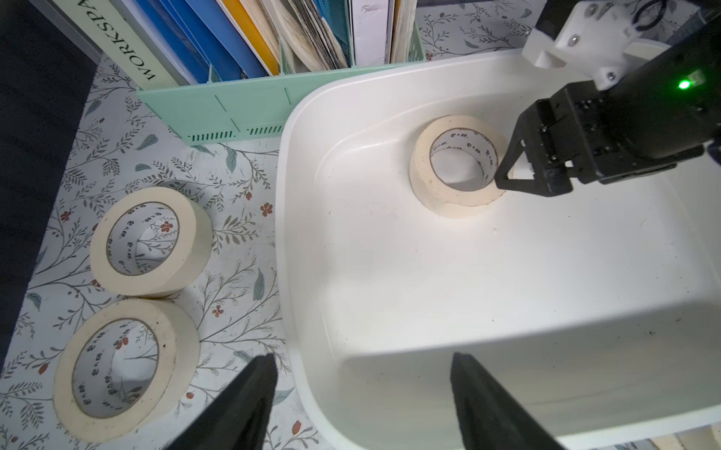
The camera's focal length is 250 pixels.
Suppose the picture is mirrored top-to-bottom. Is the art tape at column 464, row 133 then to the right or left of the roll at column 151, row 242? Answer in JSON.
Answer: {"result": "right"}
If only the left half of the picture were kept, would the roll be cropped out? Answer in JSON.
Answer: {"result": "no"}
